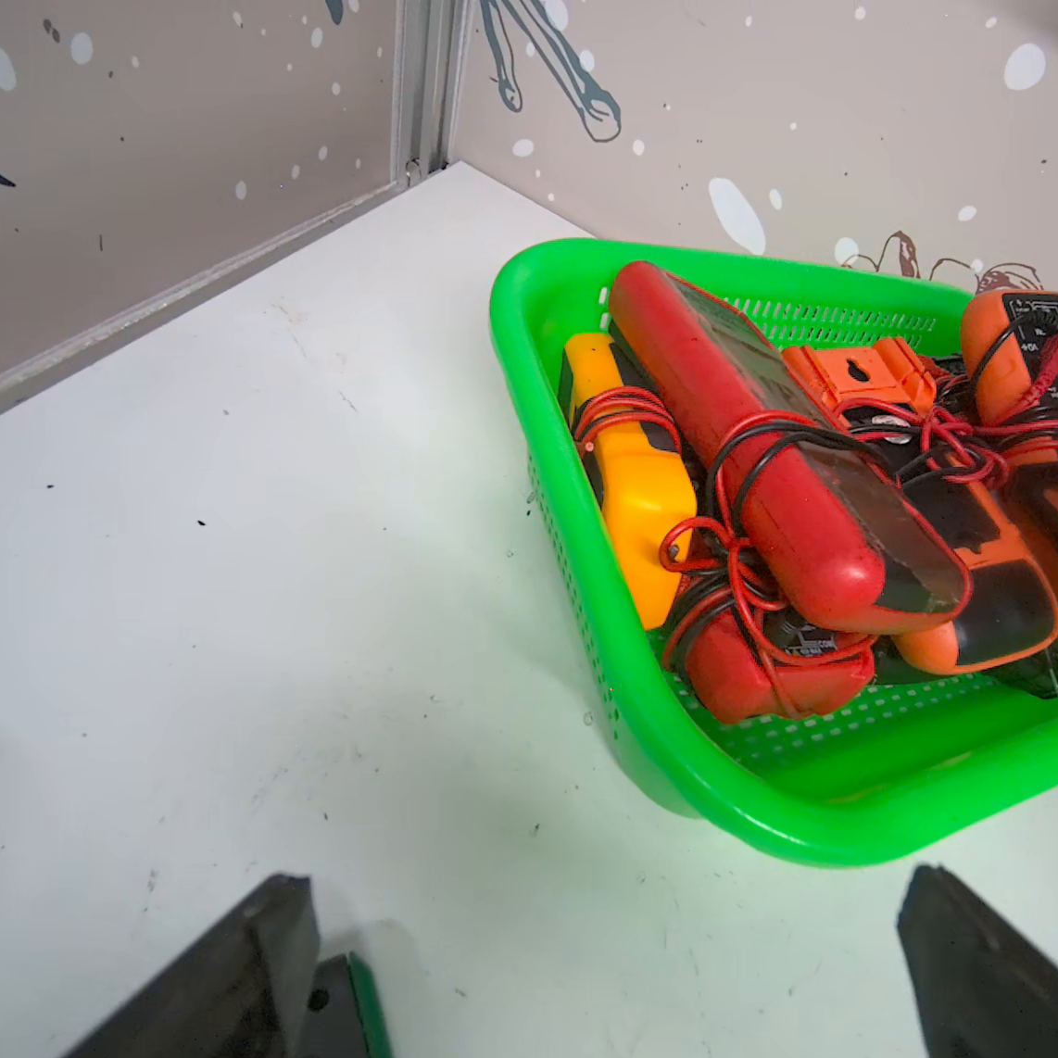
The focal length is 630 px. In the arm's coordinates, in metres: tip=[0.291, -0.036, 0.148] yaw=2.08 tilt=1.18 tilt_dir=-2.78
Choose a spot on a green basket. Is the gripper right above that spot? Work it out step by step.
Green basket: at (828, 808)
Spot straight below the gripper: (467, 996)
Gap right in the picture ≈ 0.076 m
Gap up in the picture ≈ 0.033 m
Picture right, in the arm's axes = (cos(yaw), sin(yaw)) = (cos(2.08), sin(2.08)) = (-0.487, 0.873)
Picture up, in the arm's axes = (-sin(yaw), cos(yaw)) = (-0.873, -0.487)
Move = gap right × picture right + gap up × picture up = 0.076 × (-0.487, 0.873) + 0.033 × (-0.873, -0.487) = (-0.066, 0.050) m
Goal = tip + move = (0.291, -0.036) + (-0.066, 0.050) = (0.225, 0.014) m
Length of the move = √((-0.066)² + 0.050²) = 0.083 m
Lined up (within 0.02 m)? 0.083 ≥ 0.02, so no
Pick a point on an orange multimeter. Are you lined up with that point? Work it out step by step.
Orange multimeter: at (877, 380)
Spot straight below the gripper: (467, 996)
Gap right in the picture ≈ 0.162 m
Gap up in the picture ≈ 0.245 m
Picture right, in the arm's axes = (cos(yaw), sin(yaw)) = (cos(2.08), sin(2.08)) = (-0.487, 0.873)
Picture up, in the arm's axes = (-sin(yaw), cos(yaw)) = (-0.873, -0.487)
Move = gap right × picture right + gap up × picture up = 0.162 × (-0.487, 0.873) + 0.245 × (-0.873, -0.487) = (-0.293, 0.022) m
Goal = tip + move = (0.291, -0.036) + (-0.293, 0.022) = (-0.002, -0.014) m
Length of the move = √((-0.293)² + 0.022²) = 0.294 m
Lined up (within 0.02 m)? 0.294 ≥ 0.02, so no
